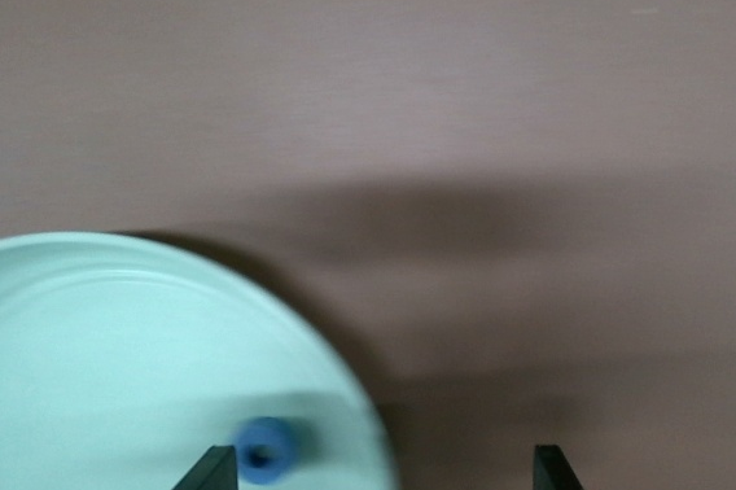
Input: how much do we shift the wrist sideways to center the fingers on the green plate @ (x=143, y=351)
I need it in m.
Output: 0.09 m left
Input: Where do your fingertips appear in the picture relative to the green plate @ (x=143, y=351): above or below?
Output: below
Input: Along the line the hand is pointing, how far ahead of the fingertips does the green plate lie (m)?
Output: 0.02 m
